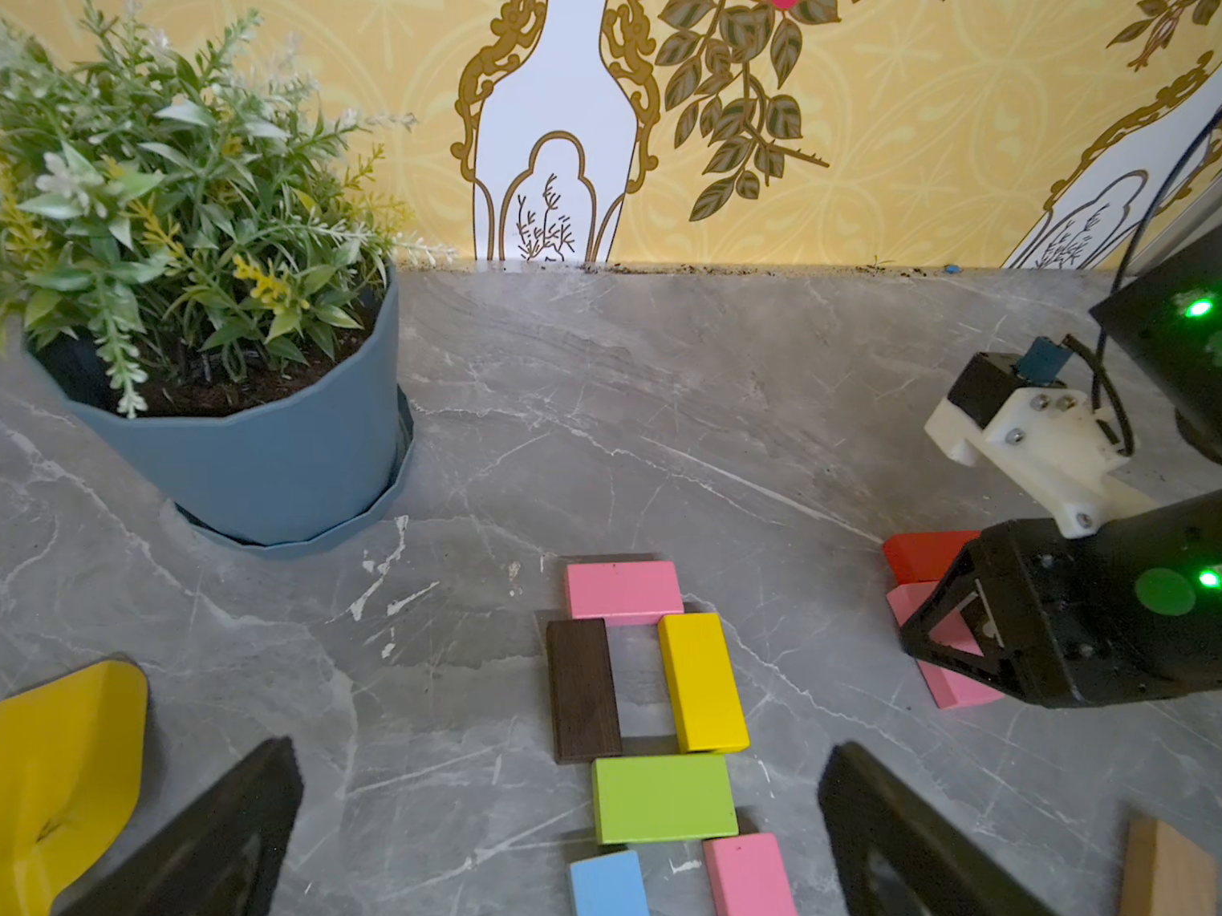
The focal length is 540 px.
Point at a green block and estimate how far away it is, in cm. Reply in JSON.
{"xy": [660, 796], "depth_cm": 23.3}
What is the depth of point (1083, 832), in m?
0.255
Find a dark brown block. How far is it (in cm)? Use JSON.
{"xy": [585, 719], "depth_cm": 24.7}
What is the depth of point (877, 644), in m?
0.298
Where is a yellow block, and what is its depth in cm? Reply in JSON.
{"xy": [698, 666], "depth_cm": 26.5}
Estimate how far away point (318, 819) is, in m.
0.227
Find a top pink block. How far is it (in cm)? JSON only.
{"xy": [628, 593], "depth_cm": 28.4}
